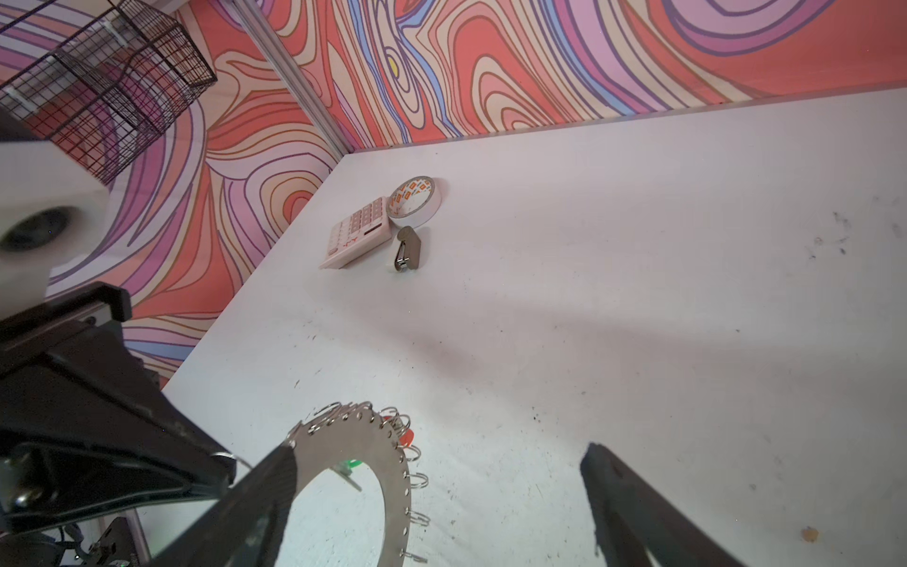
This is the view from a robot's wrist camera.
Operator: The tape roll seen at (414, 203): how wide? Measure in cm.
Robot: approximately 9.0 centimetres
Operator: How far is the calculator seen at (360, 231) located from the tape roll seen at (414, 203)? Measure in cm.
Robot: approximately 9.8 centimetres
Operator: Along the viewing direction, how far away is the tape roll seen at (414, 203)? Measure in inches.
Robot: approximately 20.0 inches
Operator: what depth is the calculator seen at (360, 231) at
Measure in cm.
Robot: approximately 52.2 centimetres
